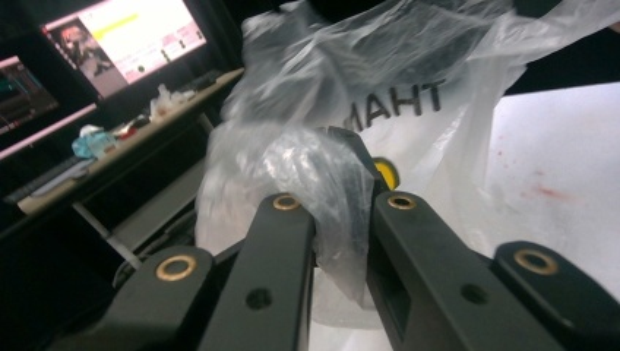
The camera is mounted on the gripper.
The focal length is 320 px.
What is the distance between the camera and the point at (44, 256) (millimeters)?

It's about 1385 mm away.

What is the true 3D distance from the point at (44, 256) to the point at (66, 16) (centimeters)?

Around 103.3 cm.

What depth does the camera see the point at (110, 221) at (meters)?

I'd estimate 1.498 m.

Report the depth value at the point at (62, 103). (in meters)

Around 1.326 m.

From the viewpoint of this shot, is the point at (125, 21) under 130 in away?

yep

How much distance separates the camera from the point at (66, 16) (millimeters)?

1315 mm or so.

